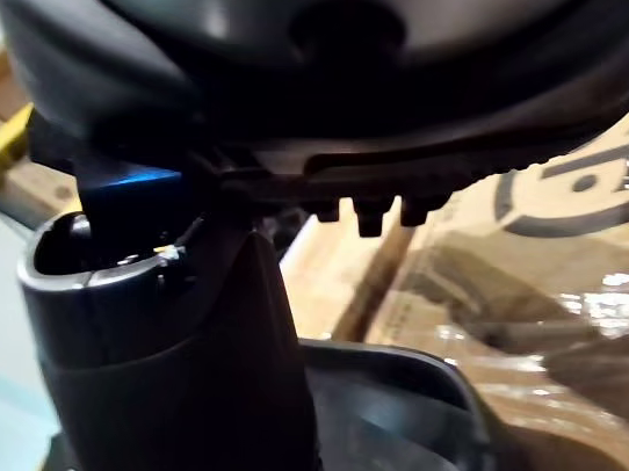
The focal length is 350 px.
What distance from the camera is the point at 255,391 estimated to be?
0.213 ft

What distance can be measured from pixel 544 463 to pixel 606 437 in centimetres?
1.9

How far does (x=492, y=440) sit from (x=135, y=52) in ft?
0.452

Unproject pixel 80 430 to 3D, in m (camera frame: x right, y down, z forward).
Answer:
(-0.038, 0.032, 0.055)

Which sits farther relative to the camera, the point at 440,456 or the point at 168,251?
the point at 440,456

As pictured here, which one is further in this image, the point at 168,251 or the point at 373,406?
the point at 373,406

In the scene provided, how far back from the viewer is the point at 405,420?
0.132m

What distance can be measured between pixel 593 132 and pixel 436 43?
0.039 metres

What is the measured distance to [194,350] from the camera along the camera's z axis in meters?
0.056

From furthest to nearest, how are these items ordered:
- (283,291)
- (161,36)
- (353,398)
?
(353,398) → (283,291) → (161,36)

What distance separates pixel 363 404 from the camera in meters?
0.147

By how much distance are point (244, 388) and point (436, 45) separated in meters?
0.063

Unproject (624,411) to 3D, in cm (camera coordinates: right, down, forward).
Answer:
(9.3, 5.3, 10.2)

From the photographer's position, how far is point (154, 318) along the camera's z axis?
2.04 inches

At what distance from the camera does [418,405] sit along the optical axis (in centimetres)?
13.0

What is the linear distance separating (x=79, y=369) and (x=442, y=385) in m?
0.114

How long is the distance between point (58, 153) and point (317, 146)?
0.050m

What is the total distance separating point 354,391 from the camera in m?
0.152

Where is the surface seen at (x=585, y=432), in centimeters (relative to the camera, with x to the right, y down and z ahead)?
(8.3, 6.1, 10.5)

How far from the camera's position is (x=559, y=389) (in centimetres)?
11.8

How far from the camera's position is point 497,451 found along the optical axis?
10.9 centimetres

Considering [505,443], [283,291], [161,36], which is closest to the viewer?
[161,36]
